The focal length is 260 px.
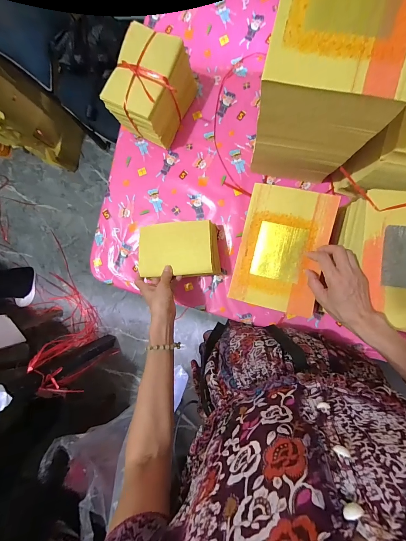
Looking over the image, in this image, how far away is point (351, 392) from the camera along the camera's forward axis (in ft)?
0.949

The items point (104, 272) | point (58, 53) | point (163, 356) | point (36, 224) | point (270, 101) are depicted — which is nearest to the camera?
point (270, 101)

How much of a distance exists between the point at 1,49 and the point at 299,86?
103.8 centimetres

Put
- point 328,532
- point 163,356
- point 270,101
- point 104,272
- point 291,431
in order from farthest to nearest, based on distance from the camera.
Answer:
1. point 104,272
2. point 163,356
3. point 270,101
4. point 291,431
5. point 328,532

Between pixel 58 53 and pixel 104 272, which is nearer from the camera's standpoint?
pixel 104 272

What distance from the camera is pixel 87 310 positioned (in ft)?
4.825

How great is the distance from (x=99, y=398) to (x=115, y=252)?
1.092 meters

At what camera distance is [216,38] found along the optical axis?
0.625 metres

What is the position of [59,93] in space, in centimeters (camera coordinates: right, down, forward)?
(-55.7, -69.0, 101.4)

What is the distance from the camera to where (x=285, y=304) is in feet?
1.626

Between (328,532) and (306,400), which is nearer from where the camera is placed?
(328,532)

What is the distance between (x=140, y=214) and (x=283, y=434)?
0.563 m

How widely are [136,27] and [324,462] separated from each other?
28.74 inches

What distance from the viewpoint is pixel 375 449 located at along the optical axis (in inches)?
8.41

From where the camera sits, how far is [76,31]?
91.9 centimetres

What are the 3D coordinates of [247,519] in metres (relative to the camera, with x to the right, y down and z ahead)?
(0.031, 0.175, 0.184)

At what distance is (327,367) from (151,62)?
25.02 inches

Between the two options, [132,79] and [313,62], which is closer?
[313,62]

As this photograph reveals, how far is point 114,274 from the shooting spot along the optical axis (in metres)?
0.665

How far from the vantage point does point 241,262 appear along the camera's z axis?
0.519 m

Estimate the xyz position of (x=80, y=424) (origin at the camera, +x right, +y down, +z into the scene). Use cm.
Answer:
(-60.3, 76.0, 128.5)

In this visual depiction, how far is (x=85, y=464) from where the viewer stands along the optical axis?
85.8 cm

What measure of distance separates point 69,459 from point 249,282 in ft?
3.188
